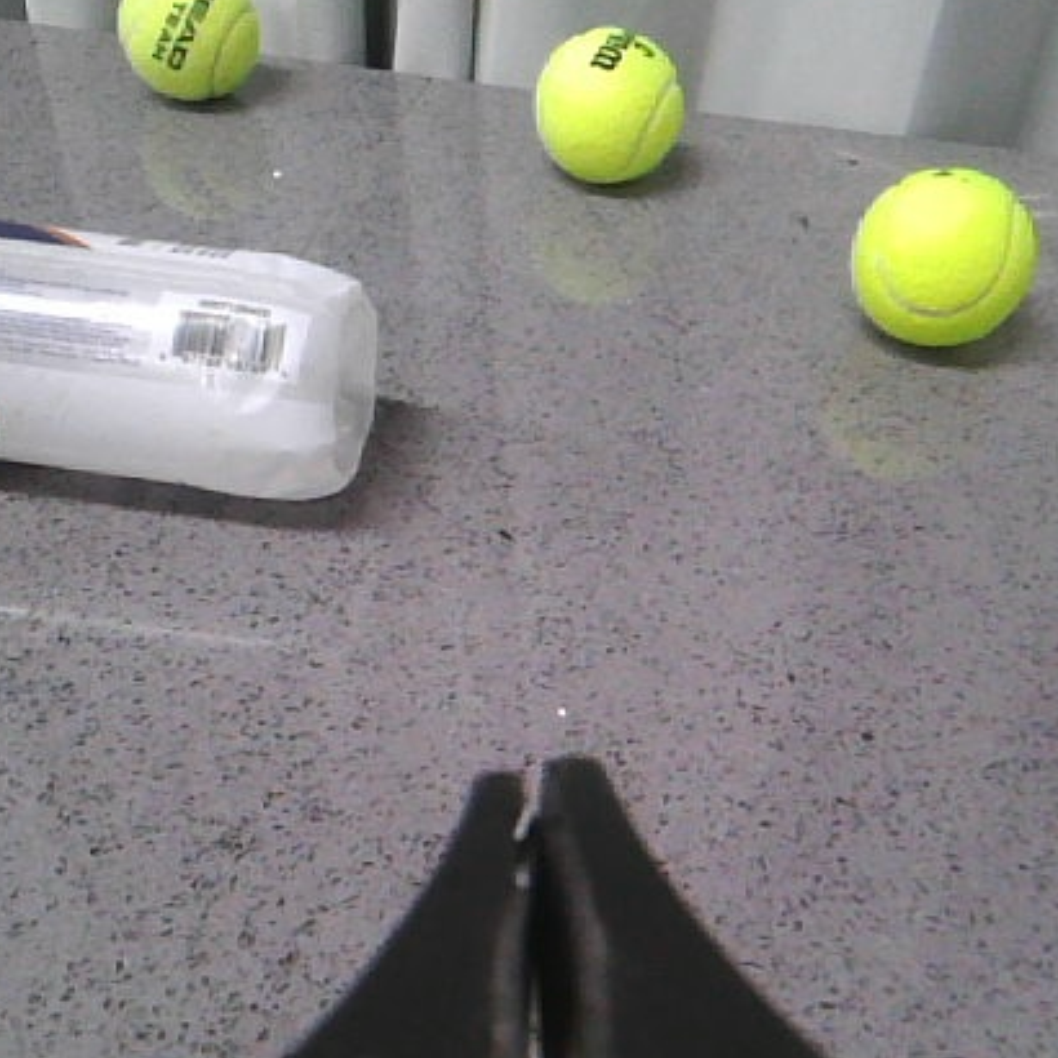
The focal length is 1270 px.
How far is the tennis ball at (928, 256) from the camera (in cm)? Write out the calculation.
True size ≈ 6.6 cm
Edges: (852, 256), (1036, 256)
Apparent size = 1036 − 852 = 184 px
Distance from the camera = focal length × true size ÷ apparent size = 1270 × 6.6 ÷ 184 = 45.6 cm
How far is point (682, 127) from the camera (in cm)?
65.4
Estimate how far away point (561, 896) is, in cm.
9.0
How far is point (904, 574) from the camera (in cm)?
39.6
